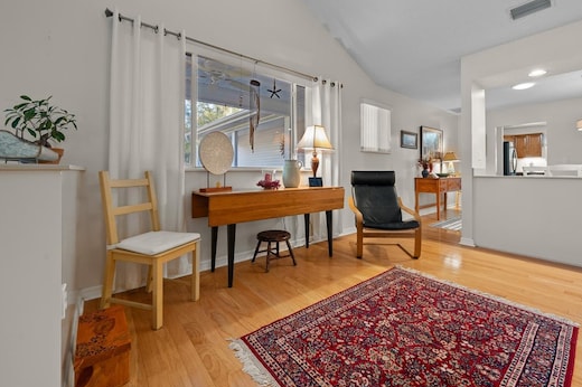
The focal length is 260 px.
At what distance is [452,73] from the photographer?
3.72m

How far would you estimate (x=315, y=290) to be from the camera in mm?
2121

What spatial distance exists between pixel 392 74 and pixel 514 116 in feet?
11.8

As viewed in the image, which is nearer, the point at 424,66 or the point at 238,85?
the point at 238,85

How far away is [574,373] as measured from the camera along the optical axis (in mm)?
1223

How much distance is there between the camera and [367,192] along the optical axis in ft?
10.9

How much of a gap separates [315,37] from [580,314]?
11.6ft

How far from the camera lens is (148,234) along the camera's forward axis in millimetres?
1935

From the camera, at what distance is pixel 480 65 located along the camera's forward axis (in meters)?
3.04

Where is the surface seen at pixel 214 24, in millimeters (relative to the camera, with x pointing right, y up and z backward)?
(-727, 1639, -2469)

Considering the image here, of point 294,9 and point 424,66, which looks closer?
point 294,9

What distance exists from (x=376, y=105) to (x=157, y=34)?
10.4ft

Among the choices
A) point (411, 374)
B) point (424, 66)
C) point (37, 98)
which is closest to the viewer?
point (411, 374)

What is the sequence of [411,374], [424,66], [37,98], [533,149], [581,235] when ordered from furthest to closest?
[533,149], [424,66], [581,235], [37,98], [411,374]

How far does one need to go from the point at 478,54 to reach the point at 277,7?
8.27 ft

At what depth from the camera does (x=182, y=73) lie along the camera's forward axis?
2275 millimetres

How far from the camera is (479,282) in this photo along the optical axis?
2.20 metres

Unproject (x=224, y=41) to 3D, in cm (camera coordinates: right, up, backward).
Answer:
(-64, 150, -253)

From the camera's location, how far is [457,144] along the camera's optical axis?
6301 mm

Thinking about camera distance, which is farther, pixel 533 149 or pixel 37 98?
pixel 533 149

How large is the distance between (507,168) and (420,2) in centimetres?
267

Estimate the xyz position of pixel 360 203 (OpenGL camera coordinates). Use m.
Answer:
(0.88, -0.10, -3.26)

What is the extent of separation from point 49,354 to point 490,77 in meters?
4.29
